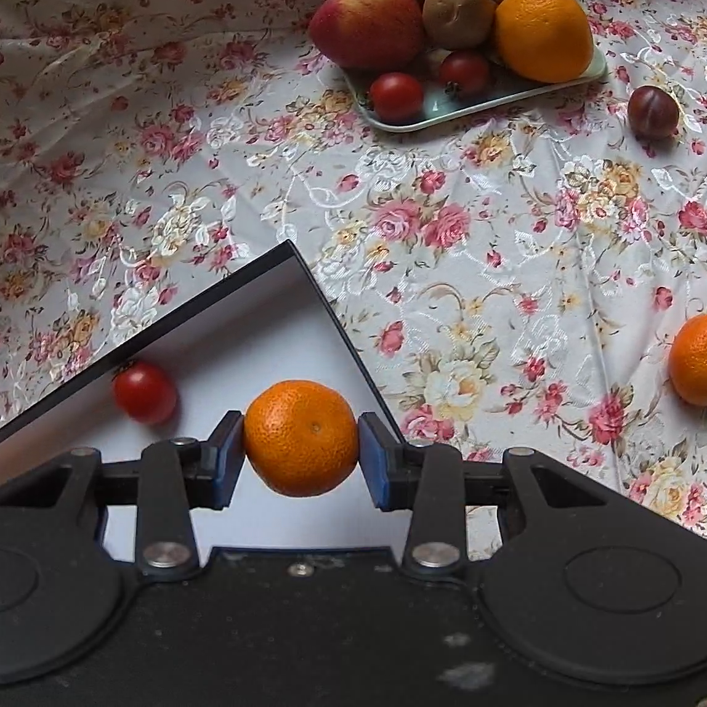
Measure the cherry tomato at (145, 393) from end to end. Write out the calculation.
True span ≈ 3.5 cm
Endpoints: (125, 368), (165, 419)
Apparent span = sqrt((165 - 125)^2 + (419 - 368)^2) = 65 px
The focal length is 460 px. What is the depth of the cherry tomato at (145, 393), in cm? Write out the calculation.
Distance from the camera = focal length * true span / apparent span = 460 * 3.5 / 65 = 24.8 cm
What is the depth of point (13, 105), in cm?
28.1
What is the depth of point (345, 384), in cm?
22.9
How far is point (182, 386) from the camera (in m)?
0.256
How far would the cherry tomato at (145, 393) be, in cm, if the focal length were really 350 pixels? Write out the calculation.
Distance from the camera = focal length * true span / apparent span = 350 * 3.5 / 65 = 18.8 cm
